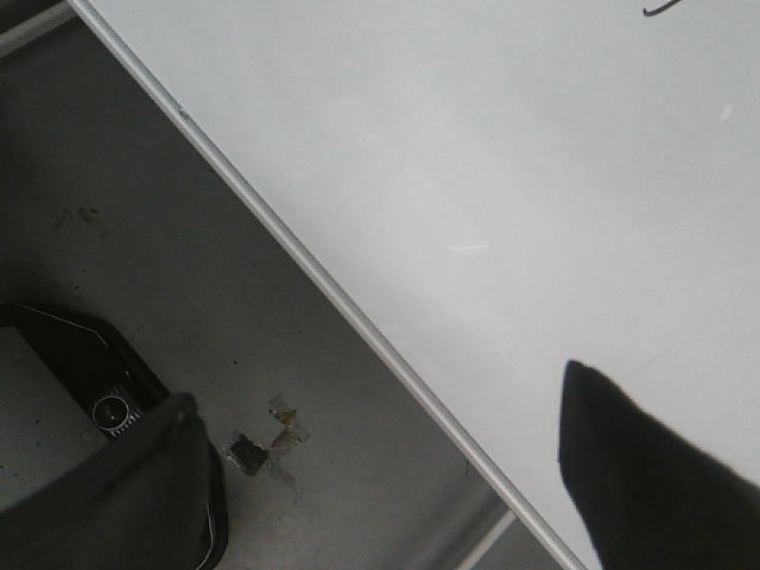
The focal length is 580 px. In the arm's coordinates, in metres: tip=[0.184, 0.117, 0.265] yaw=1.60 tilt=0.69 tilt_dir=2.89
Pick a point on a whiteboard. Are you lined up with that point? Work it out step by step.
Whiteboard: at (474, 143)
Spot straight below the gripper: (266, 453)
Gap right in the image ~ 0.094 m
Gap up in the image ~ 0.172 m
Image right, in the arm's axes = (cos(yaw), sin(yaw)) = (cos(1.60), sin(1.60)) = (-0.029, 1.000)
Image up, in the arm's axes = (-sin(yaw), cos(yaw)) = (-1.000, -0.029)
Move = gap right * image right + gap up * image up = 0.094 * (-0.029, 1.000) + 0.172 * (-1.000, -0.029) = (-0.175, 0.089) m
Target = tip + move = (0.184, 0.117) + (-0.175, 0.089) = (0.009, 0.206) m
Length of the move = sqrt((-0.175)**2 + 0.089**2) = 0.196 m
Lined up (within 0.02 m)? 0.196 >= 0.02, so no
